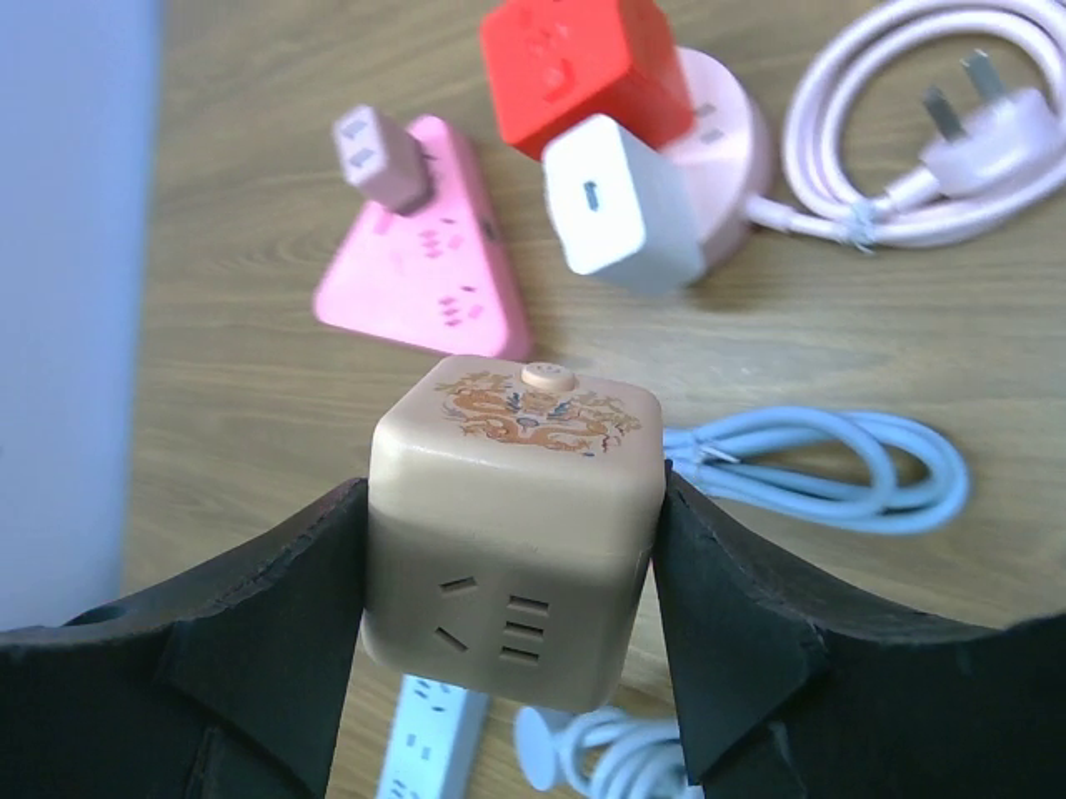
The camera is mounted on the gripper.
A scan reads the image's pixels row by row starting from the top. Which does it reach first, the beige square plug or the pink triangular power strip?
the pink triangular power strip

Would the camera flash's light be stronger by the time it reached the beige square plug than at the red cube socket?
yes

